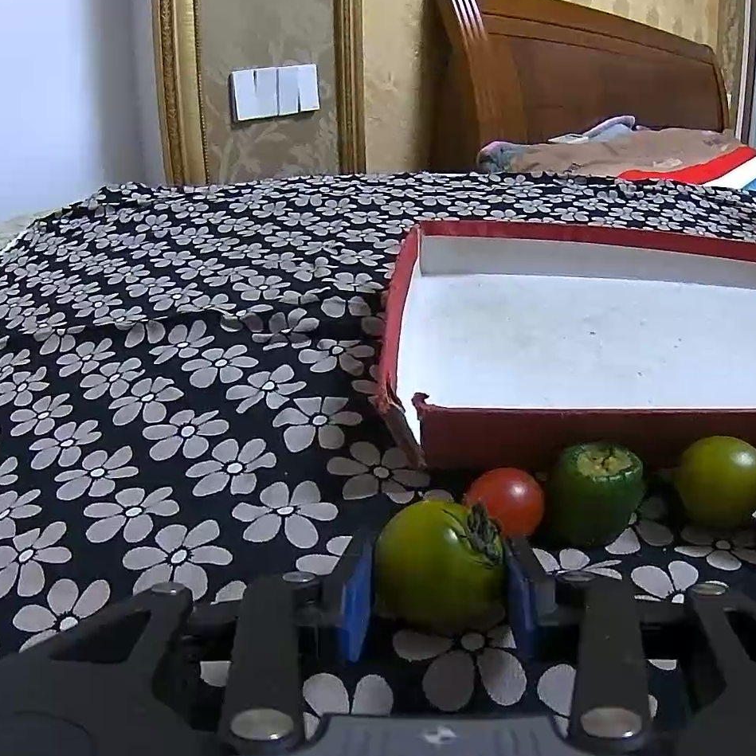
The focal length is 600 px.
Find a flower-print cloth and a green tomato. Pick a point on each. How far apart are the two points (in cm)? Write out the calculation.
Flower-print cloth: pixel (135, 402), depth ≈ 26.0 cm
Green tomato: pixel (436, 557), depth ≈ 13.5 cm
Gap in the image plane ≈ 14.9 cm
Depth gap = 26.0 - 13.5 = 12.5 cm
Distance = √(gap in the image plane² + depth gap²) = √(14.9² + 12.5²) = 19.4 cm
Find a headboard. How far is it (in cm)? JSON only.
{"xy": [534, 68], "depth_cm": 129.4}
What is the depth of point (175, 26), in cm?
72.3
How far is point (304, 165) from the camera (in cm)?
103.2
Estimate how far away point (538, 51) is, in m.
1.297
